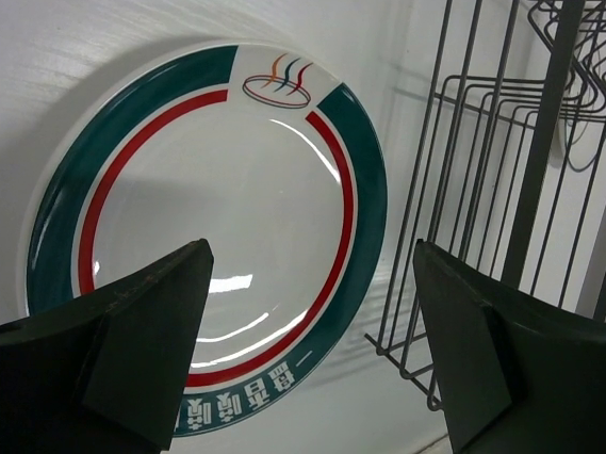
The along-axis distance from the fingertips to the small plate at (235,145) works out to 0.076 metres.
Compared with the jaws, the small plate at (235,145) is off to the left.
